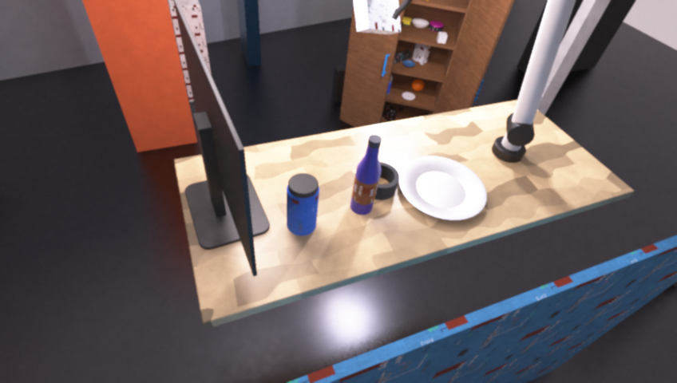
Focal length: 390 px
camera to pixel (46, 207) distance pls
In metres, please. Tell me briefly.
Pixel (46, 207) sits about 1.99 m away.

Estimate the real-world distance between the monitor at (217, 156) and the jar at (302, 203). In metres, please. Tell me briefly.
The distance is about 0.21 m.

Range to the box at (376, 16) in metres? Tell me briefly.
Roughly 1.02 m from the viewpoint.

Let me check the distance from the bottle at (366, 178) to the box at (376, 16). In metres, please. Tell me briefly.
approx 0.44 m

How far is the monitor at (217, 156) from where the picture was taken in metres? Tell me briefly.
The monitor at (217, 156) sits about 0.83 m away.

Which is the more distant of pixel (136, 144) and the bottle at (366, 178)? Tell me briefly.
pixel (136, 144)

